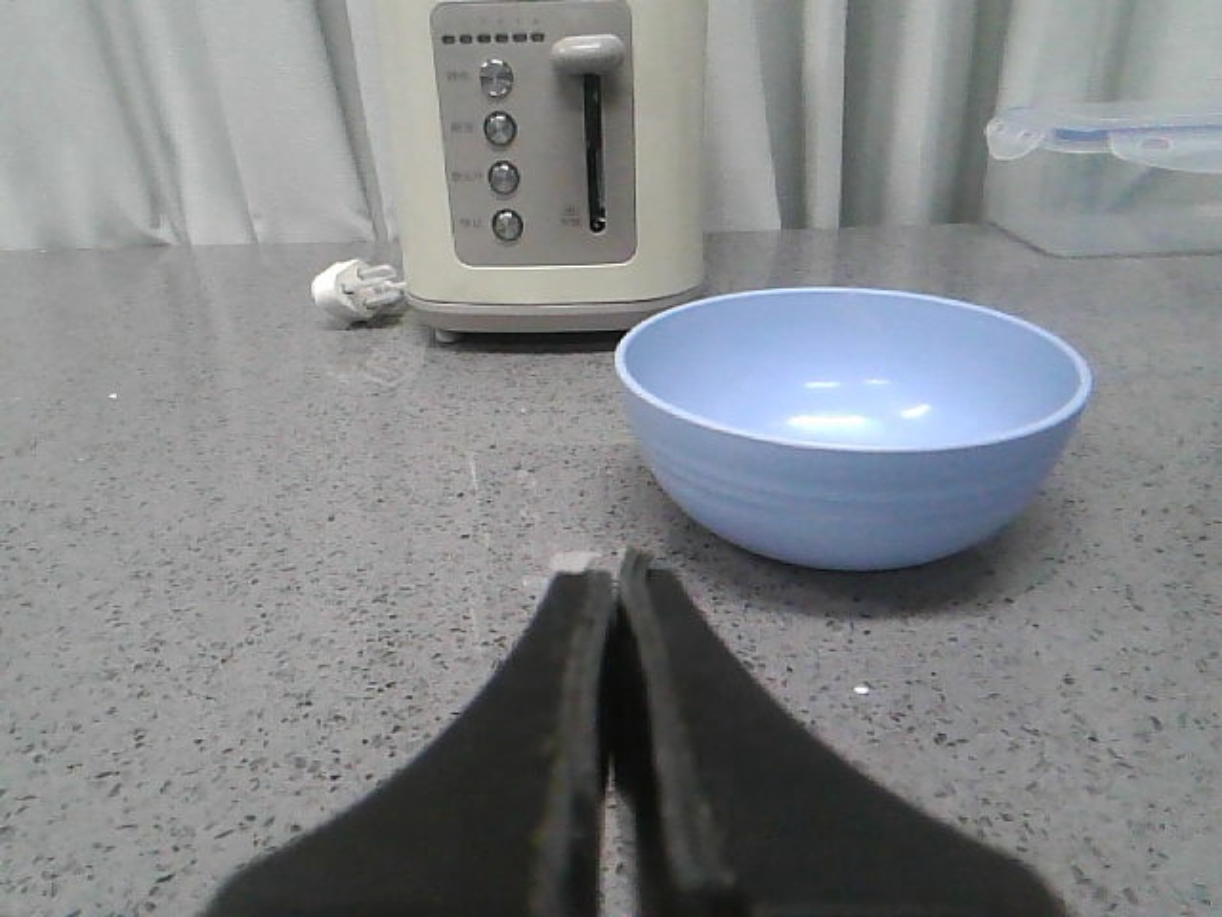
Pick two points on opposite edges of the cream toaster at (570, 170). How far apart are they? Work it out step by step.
Physical span ≈ 13.8 cm
Endpoints: (396, 170), (701, 170)
Span in the image = 701 - 396 = 305 px
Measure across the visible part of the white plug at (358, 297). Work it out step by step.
Physical span ≈ 3.2 cm
Endpoints: (351, 261), (363, 321)
Span in the image = √((363 - 351)² + (321 - 261)²) = 61 px
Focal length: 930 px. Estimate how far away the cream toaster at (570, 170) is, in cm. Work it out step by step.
Distance from the camera = focal length · physical span / span in the image = 930 · 13.8 / 305 = 42.1 cm
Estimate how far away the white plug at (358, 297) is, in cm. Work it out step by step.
Distance from the camera = focal length · physical span / span in the image = 930 · 3.2 / 61 = 48.8 cm
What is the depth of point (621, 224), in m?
0.42
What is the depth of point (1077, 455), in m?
0.34
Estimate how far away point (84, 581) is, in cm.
28.3
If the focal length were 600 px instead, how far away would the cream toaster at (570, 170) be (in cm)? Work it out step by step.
Distance from the camera = focal length · physical span / span in the image = 600 · 13.8 / 305 = 27.1 cm
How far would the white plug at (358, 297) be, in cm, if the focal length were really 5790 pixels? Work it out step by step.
Distance from the camera = focal length · physical span / span in the image = 5790 · 3.2 / 61 = 303.7 cm
